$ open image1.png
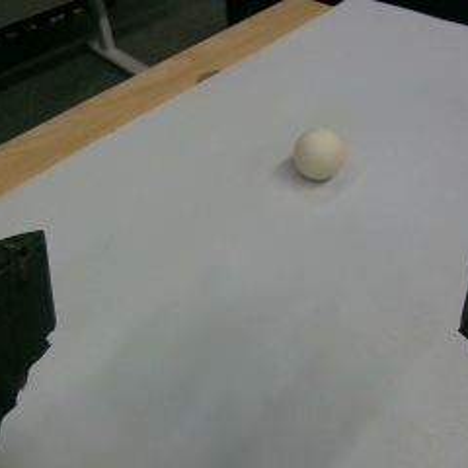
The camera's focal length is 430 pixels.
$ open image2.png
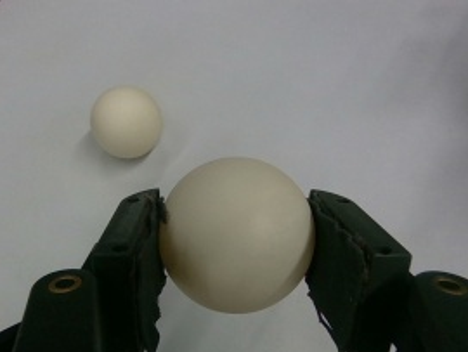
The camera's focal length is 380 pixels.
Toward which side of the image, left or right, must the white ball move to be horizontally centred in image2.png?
right
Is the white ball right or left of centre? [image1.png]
right
